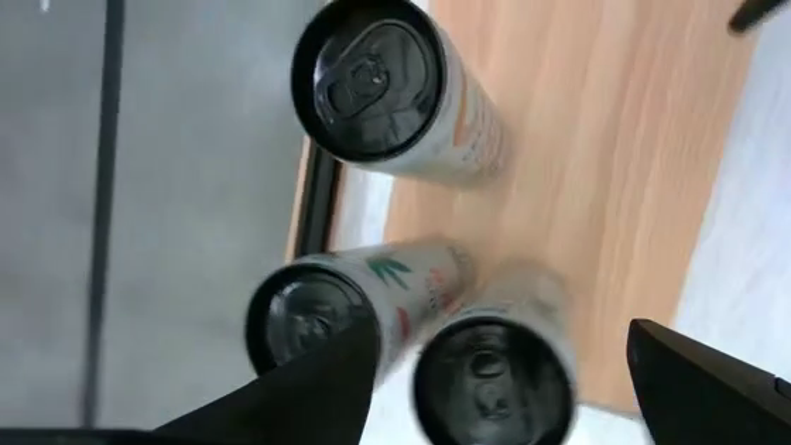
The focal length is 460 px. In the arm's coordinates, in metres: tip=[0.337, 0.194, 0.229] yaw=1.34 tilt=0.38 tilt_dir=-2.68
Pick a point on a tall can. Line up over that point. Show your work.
Tall can: pixel (497, 365)
Going straight down, the gripper lands at: (520, 307)
Offset right in the image ~ -0.006 m
Offset up in the image ~ -0.017 m
Image right, in the arm's axes = (cos(yaw), sin(yaw)) = (cos(1.34), sin(1.34)) = (0.229, 0.973)
Image up, in the arm's axes = (-sin(yaw), cos(yaw)) = (-0.973, 0.229)
Move = offset right * image right + offset up * image up = -0.006 * (0.229, 0.973) + (-0.017) * (-0.973, 0.229) = (0.015, -0.010) m
New position = tip + move = (0.337, 0.194) + (0.015, -0.010) = (0.352, 0.184) m
Distance to move = sqrt(0.015**2 + (-0.010)**2) = 0.018 m
Lined up before the move (within 0.02 m)? 0.018 < 0.02, so yes
